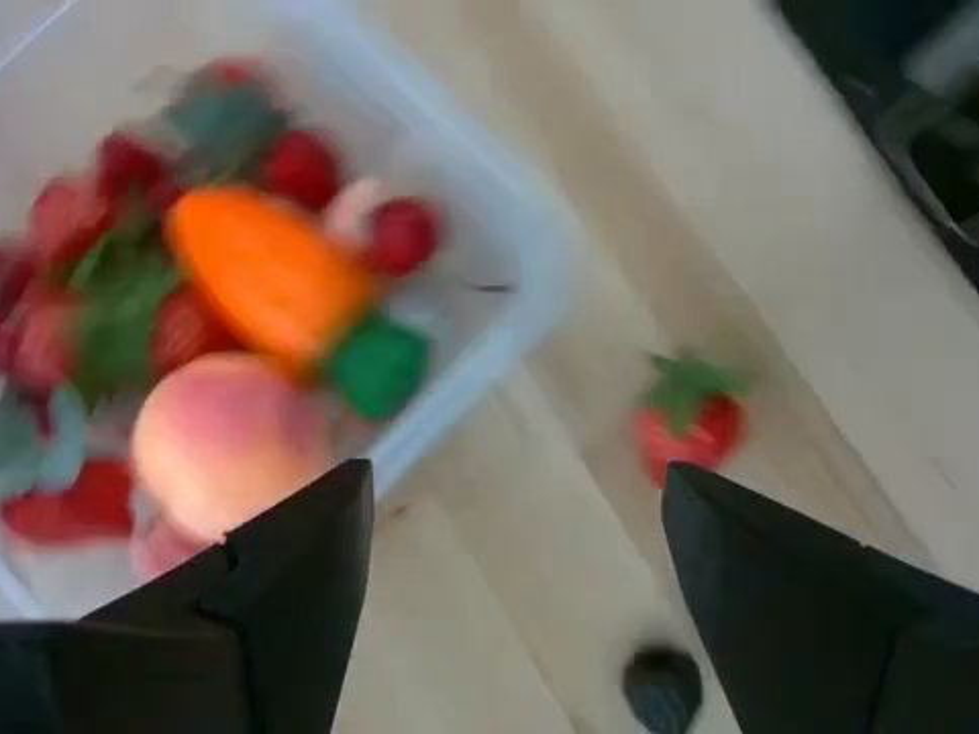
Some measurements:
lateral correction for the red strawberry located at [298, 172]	left
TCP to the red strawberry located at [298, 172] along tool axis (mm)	121
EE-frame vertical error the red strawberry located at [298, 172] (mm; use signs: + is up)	+44
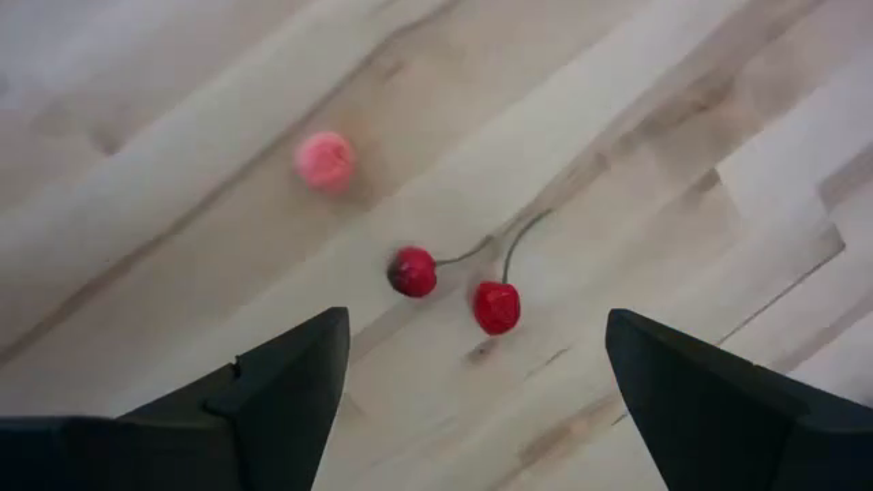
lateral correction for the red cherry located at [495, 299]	right
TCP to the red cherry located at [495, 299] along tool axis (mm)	99
